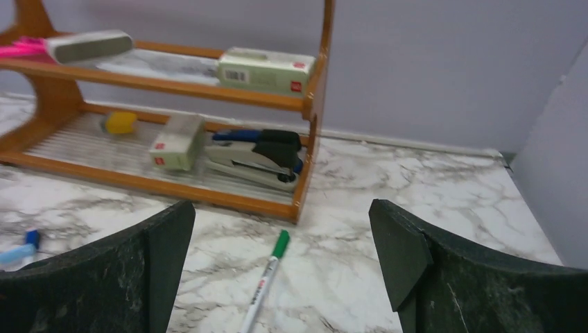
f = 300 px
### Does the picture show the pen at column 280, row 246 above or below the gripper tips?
Below.

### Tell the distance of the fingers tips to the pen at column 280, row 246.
234 mm.

